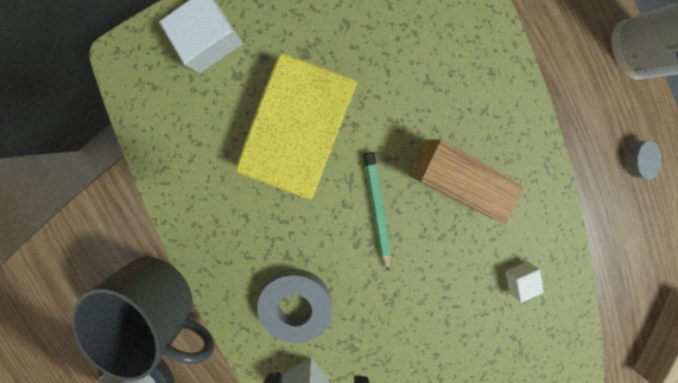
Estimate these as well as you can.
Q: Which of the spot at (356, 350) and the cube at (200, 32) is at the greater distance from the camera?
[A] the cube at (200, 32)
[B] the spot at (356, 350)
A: [B] the spot at (356, 350)
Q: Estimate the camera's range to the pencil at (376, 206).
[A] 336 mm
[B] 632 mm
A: [A] 336 mm
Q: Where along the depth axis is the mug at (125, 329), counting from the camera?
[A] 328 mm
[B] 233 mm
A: [A] 328 mm
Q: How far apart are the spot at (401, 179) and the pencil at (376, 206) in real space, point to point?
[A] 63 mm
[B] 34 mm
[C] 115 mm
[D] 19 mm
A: [B] 34 mm
